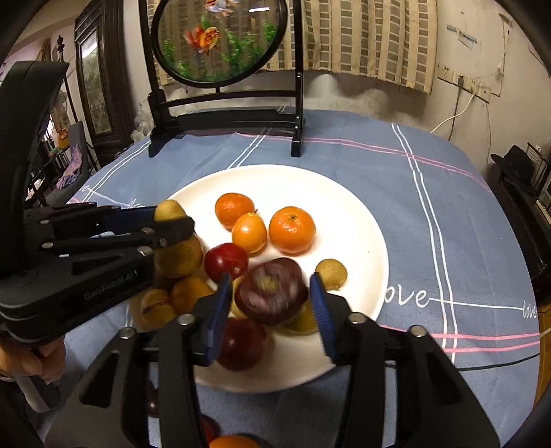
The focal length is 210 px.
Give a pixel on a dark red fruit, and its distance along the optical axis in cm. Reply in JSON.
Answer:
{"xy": [272, 291], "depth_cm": 10.3}

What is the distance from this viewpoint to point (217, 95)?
37.3cm

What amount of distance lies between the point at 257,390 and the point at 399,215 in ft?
0.80

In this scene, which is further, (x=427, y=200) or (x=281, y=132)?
(x=281, y=132)

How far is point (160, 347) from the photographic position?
5.7 cm

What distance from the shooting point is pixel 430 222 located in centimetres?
21.9

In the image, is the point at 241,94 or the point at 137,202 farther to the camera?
the point at 241,94

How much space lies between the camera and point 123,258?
71 mm

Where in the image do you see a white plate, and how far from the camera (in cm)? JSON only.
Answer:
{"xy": [344, 214], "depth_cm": 22.1}

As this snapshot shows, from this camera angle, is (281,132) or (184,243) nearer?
(184,243)

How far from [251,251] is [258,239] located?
1.3cm

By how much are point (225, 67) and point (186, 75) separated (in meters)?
0.09

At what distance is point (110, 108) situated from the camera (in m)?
0.97

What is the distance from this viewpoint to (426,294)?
161 mm

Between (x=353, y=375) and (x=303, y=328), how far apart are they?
0.10m

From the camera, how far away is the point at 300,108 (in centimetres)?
35.4

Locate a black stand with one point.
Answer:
(220, 41)

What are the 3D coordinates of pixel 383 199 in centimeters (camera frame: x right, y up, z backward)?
(14.9, 3.4, -25.6)

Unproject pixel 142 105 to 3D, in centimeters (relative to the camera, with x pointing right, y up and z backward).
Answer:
(-94.9, 87.2, -115.1)

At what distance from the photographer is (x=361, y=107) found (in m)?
0.84
